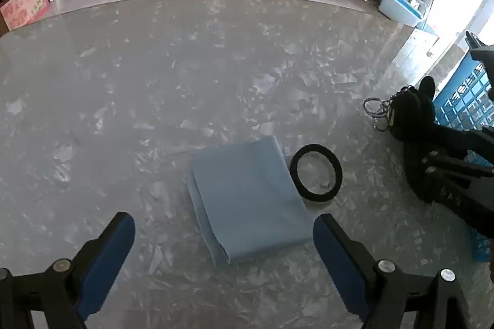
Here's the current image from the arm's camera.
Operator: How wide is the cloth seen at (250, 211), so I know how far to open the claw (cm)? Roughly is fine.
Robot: approx. 7 centimetres
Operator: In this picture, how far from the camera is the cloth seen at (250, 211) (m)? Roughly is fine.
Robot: approx. 0.15 metres
